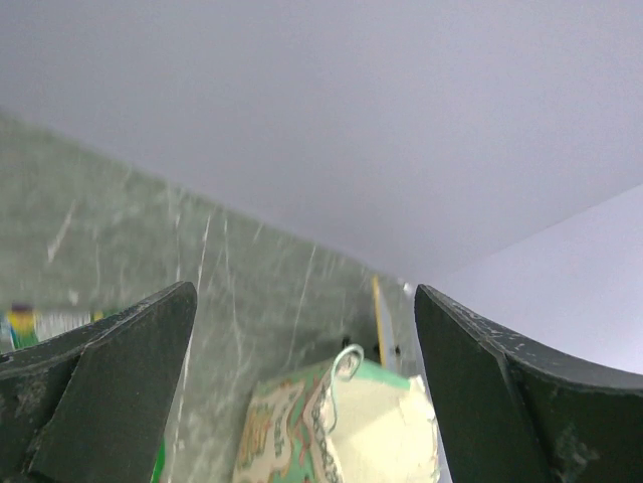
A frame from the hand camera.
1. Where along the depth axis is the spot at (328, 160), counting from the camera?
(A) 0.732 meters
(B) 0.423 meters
(A) 0.732 meters
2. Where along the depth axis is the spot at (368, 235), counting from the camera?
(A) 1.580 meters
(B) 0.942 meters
(B) 0.942 meters
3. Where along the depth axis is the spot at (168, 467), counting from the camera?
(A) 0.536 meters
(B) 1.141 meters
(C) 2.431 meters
(A) 0.536 meters
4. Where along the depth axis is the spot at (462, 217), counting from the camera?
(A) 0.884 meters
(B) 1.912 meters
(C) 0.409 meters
(A) 0.884 meters
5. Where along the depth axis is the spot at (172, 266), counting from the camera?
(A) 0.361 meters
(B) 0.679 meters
(B) 0.679 meters
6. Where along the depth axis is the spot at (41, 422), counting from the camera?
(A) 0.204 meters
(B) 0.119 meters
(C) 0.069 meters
(C) 0.069 meters
